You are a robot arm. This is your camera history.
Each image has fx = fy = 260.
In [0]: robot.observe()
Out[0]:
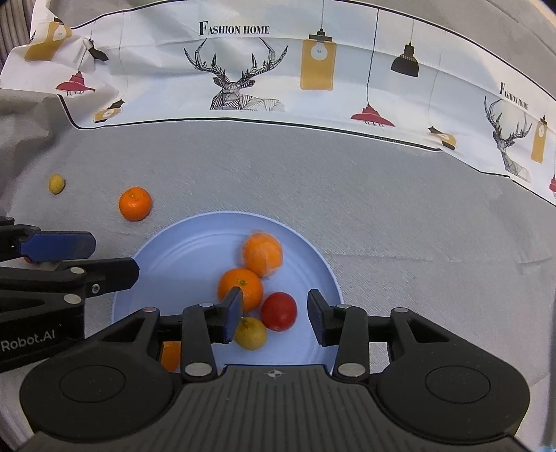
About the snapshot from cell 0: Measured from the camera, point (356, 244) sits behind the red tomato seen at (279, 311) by 7 cm.
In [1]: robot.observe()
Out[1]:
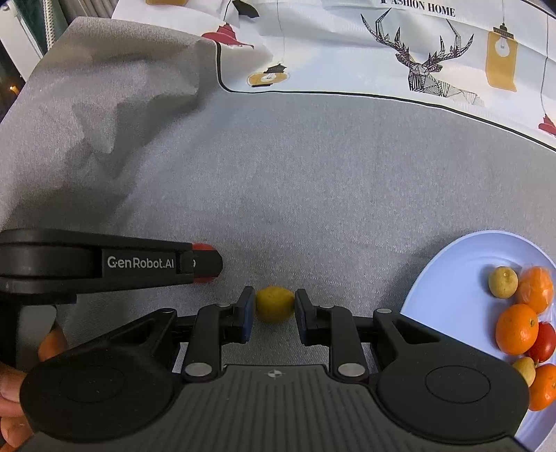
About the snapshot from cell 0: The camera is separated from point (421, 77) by 38 cm.
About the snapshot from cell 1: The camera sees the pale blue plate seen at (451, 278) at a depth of 17 cm.
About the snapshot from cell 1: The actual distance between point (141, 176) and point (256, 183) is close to 14 cm.
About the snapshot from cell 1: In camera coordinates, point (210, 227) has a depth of 24 cm.
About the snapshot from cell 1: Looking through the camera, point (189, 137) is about 30 cm away.
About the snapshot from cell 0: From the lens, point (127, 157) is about 32 cm away.
